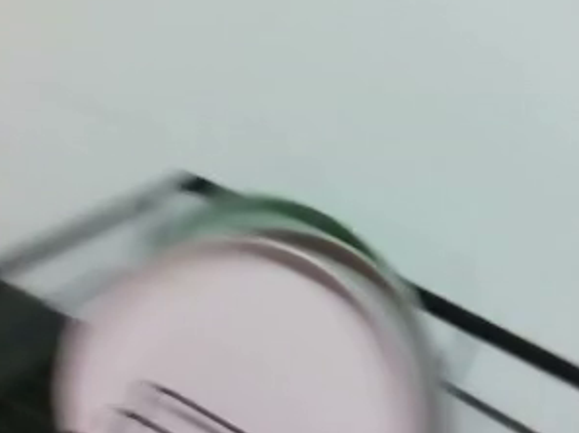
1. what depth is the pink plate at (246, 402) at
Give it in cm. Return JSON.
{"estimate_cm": 63.6}
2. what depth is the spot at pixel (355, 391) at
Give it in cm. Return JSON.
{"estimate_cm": 61.2}
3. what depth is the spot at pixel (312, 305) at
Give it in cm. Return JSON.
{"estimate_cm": 61.0}
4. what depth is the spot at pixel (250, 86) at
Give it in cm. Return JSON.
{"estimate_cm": 74.2}
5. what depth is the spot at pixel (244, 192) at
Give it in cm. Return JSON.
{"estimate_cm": 76.9}
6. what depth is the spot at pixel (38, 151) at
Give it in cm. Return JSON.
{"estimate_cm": 82.9}
